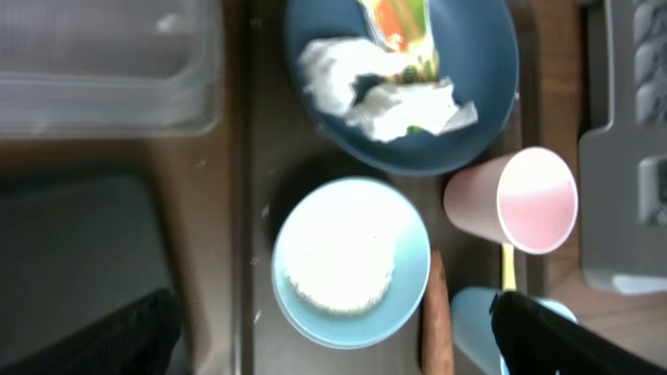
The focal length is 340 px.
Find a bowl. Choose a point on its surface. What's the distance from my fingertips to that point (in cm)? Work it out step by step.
Where the fingertips would meet: pixel (332, 308), depth ≈ 9.5 cm
Bowl: pixel (355, 202), depth ≈ 26.8 cm
Forward = object depth − fingertip depth = 26.8 − 9.5 = 17.3 cm
Right of the fingertips ≈ 1.7 cm
Down from the fingertips ≈ -2.2 cm
Distance = √(forward² + right² + down²) = √(17.3² + 1.7² + (-2.2)²) = 17.5 cm
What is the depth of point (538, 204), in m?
0.270
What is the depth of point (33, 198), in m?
0.229
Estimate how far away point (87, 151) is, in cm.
23.8
